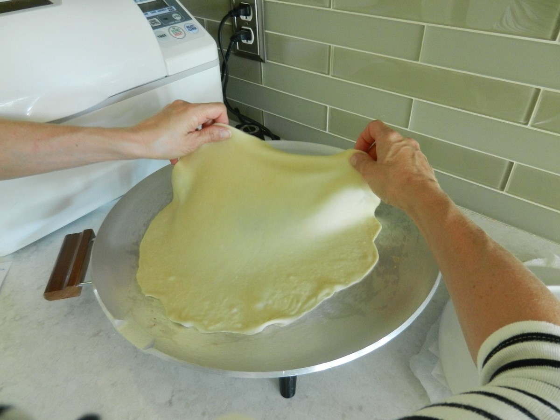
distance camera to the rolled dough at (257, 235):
23.6 inches.
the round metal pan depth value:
20.3 inches.
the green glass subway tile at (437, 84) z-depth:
26.2 inches.
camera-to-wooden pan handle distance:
24.5 inches.
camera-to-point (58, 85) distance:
23.5 inches.
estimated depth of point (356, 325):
20.8 inches.
